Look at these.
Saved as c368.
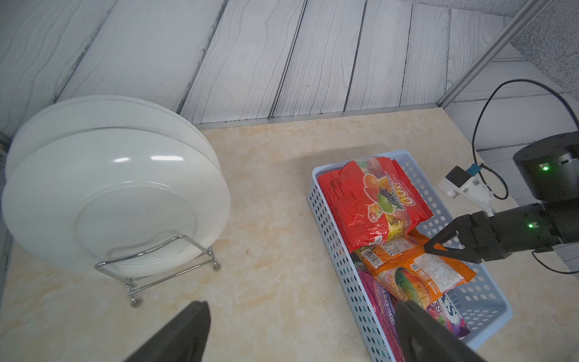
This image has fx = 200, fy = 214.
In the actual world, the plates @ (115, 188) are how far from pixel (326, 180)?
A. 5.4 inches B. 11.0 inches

B

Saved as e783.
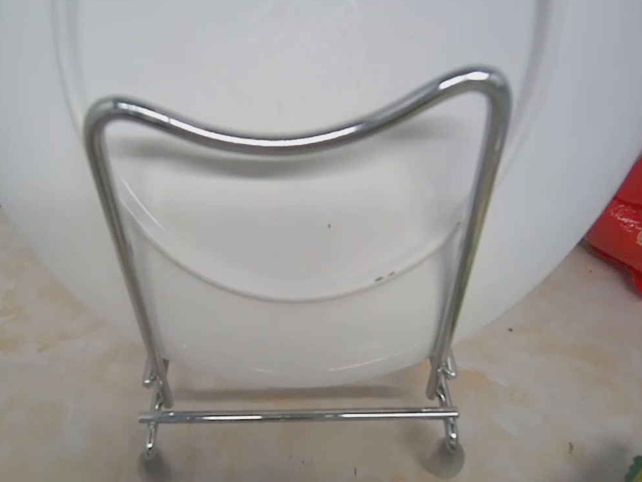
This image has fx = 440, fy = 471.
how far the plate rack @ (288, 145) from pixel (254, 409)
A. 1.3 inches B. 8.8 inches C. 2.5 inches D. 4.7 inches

D

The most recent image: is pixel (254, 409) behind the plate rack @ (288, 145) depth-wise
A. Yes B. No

A

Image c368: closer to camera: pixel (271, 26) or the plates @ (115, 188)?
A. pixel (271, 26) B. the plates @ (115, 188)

B

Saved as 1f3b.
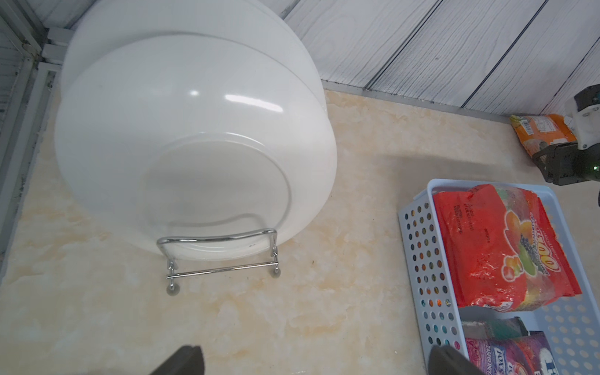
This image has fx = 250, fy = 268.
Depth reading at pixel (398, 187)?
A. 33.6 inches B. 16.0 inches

B

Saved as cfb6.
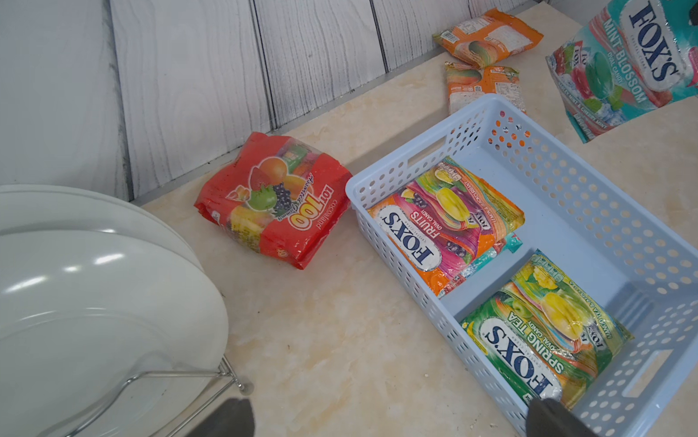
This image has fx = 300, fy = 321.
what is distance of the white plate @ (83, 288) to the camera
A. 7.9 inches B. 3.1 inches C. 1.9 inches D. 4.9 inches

A

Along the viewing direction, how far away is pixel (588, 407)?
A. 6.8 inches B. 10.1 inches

B

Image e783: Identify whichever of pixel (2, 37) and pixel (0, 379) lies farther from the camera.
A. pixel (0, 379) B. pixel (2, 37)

A

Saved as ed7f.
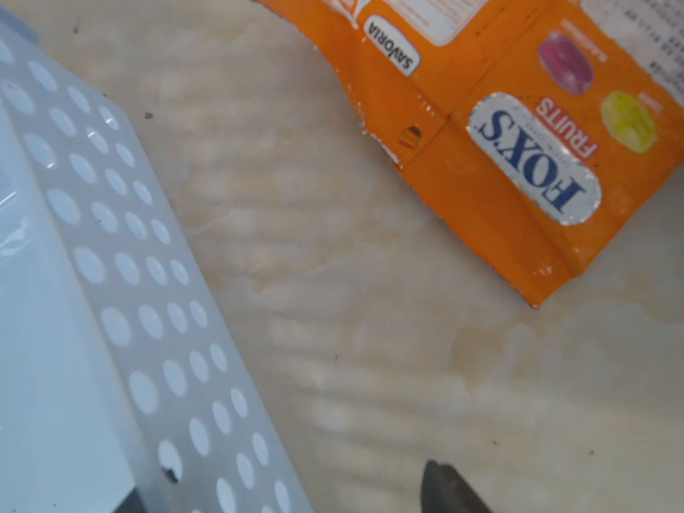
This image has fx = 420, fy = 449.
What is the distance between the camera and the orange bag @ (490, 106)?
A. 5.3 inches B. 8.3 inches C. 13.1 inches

A

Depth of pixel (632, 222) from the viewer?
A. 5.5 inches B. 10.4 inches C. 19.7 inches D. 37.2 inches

A

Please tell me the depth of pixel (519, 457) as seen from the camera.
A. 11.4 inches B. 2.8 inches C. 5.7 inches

C

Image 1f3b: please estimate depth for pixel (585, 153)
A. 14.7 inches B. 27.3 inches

A

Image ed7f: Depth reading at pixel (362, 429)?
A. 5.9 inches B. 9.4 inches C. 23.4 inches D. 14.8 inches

A

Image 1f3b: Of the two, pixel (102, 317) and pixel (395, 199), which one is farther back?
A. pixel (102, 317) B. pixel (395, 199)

B

